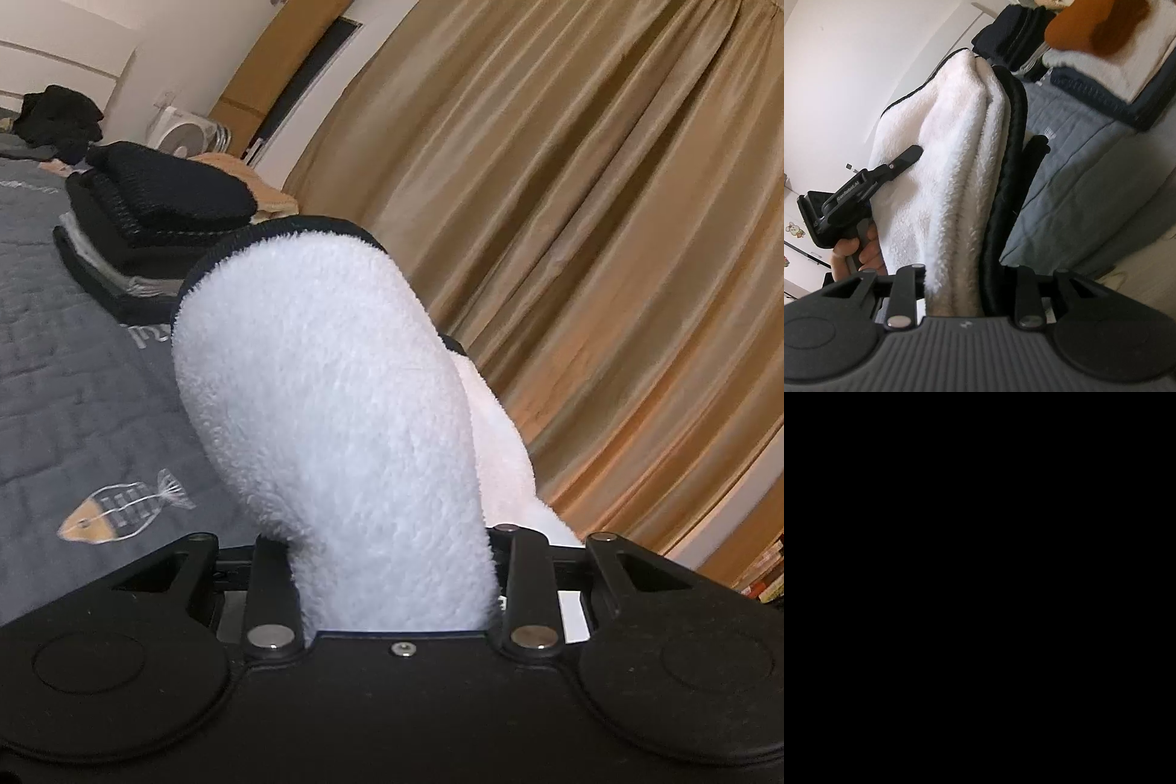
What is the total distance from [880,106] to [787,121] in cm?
114.8

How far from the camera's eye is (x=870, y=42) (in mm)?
1411

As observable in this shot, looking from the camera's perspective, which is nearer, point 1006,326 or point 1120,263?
point 1006,326

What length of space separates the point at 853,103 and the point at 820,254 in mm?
1611

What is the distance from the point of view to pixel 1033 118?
50.0 centimetres

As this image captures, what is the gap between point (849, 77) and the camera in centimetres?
155.6

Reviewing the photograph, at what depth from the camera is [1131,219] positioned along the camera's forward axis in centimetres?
20.9

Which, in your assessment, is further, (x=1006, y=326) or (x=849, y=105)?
(x=849, y=105)

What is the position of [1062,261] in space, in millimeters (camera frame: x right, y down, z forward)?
(106, 82, 263)

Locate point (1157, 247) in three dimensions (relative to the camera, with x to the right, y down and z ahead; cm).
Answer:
(18.1, 5.0, 17.2)

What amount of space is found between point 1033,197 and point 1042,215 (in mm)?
47

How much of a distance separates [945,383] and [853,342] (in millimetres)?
26

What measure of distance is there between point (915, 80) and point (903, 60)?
213 mm

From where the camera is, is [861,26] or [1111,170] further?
[861,26]

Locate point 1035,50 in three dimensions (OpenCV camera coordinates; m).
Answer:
(0.175, -0.442, 0.567)

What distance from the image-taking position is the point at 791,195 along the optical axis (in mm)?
2083

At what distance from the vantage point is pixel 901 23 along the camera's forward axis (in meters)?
1.363

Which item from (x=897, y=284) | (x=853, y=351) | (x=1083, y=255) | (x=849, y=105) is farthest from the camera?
(x=849, y=105)

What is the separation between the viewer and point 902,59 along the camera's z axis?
155.3 cm

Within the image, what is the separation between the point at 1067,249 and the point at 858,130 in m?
2.163

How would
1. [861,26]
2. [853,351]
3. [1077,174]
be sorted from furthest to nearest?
1. [861,26]
2. [1077,174]
3. [853,351]

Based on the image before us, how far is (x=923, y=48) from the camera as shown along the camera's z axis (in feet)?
4.930

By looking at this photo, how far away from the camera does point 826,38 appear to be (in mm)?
1284
